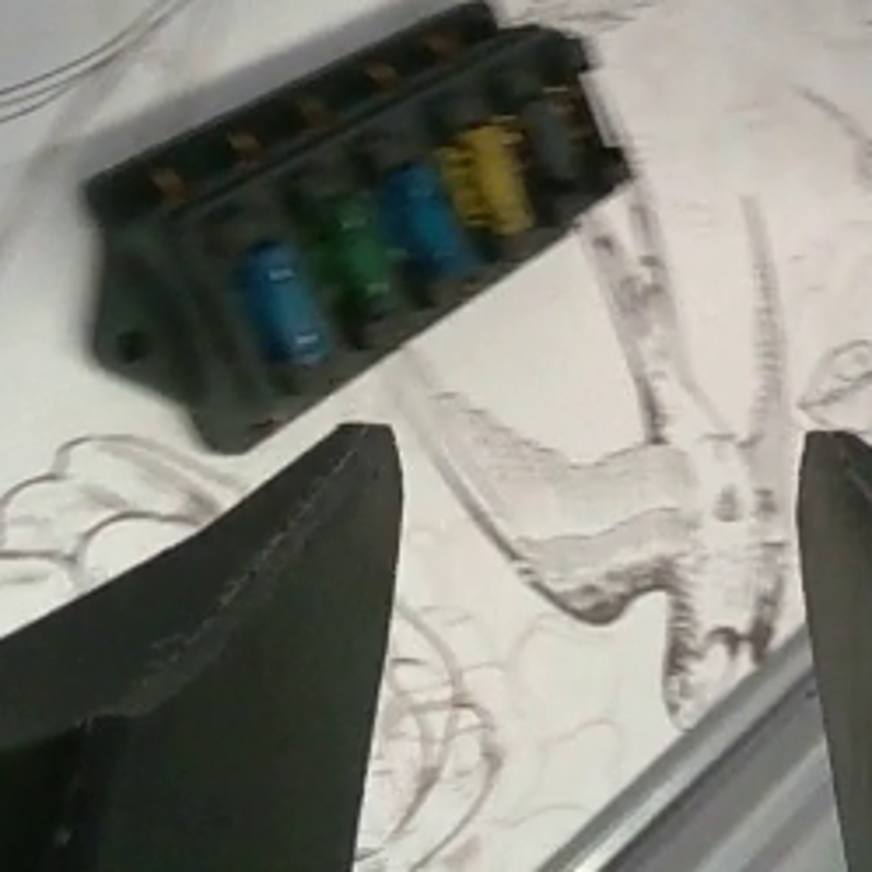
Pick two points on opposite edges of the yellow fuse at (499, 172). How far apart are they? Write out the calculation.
Physical size ≈ 2.0 cm
Edges: (482, 123), (520, 233)
Size in pixels = √((520 - 482)² + (233 - 123)²) = 116 px
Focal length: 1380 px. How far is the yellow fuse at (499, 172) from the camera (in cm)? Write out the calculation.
Depth = focal length · physical size / size in pixels = 1380 · 2.0 / 116 = 23.8 cm
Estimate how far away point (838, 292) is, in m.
0.37
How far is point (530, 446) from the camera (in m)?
0.29
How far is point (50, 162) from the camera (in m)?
0.22
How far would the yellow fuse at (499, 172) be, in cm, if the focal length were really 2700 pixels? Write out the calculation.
Depth = focal length · physical size / size in pixels = 2700 · 2.0 / 116 = 46.6 cm
